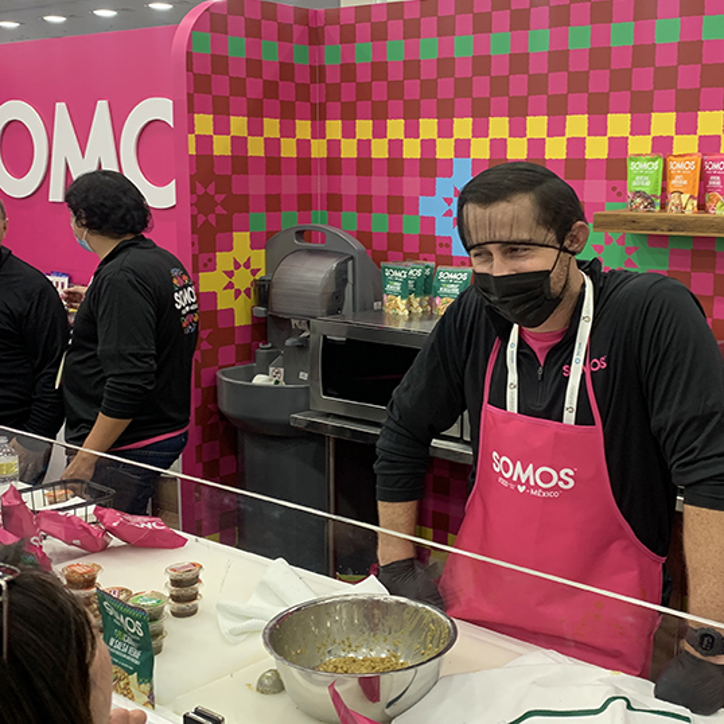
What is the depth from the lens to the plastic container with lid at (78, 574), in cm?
183.8
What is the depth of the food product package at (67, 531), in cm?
203.7
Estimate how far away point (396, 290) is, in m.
4.281
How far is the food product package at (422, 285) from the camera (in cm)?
433.2
